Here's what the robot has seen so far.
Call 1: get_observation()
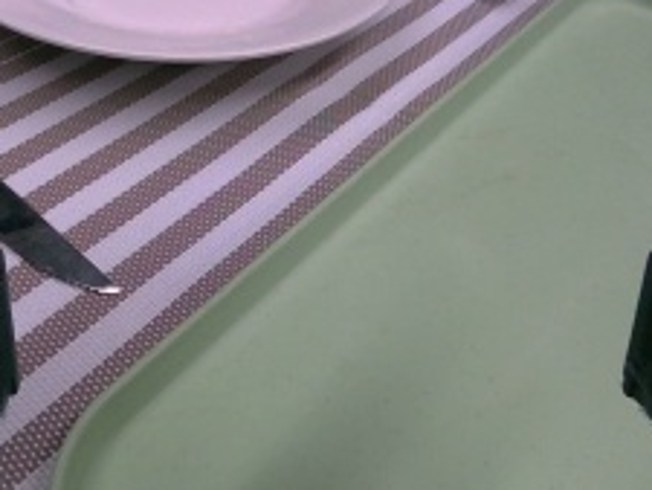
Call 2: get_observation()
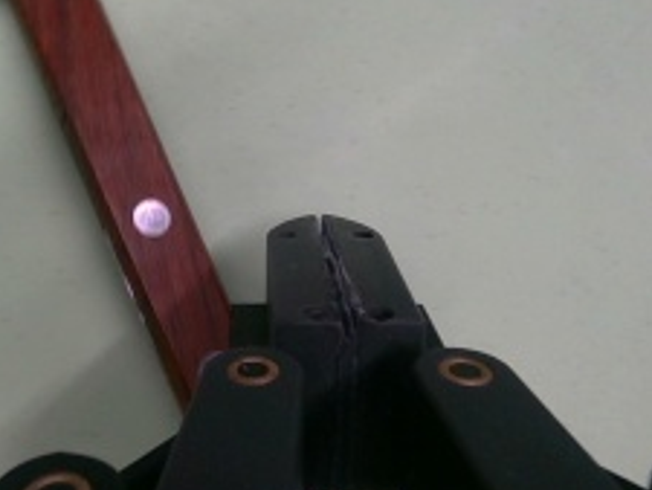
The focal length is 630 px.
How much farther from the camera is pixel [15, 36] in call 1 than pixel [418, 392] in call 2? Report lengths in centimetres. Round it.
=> 19 centimetres
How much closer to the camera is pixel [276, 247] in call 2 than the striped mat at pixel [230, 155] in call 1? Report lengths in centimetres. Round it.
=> 14 centimetres
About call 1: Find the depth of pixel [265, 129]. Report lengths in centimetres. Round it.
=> 24 centimetres
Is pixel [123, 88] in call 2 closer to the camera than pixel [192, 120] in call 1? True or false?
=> true
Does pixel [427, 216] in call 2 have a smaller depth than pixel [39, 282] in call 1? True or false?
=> true
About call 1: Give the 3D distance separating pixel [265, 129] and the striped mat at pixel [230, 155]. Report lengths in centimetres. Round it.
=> 2 centimetres
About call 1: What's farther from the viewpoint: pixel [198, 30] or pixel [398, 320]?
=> pixel [198, 30]
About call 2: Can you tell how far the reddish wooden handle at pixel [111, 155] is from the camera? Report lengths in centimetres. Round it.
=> 11 centimetres
